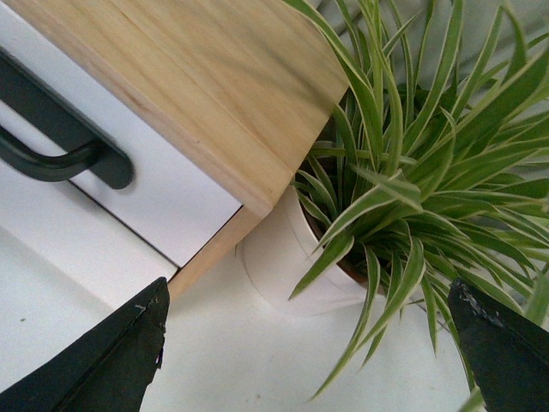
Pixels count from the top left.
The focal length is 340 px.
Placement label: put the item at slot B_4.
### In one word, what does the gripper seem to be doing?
Reaching

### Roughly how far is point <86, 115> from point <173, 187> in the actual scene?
0.056 m

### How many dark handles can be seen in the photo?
There is one dark handle.

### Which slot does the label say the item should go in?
Slot B_4

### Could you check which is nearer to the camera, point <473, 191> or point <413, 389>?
point <473, 191>

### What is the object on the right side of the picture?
A potted plant

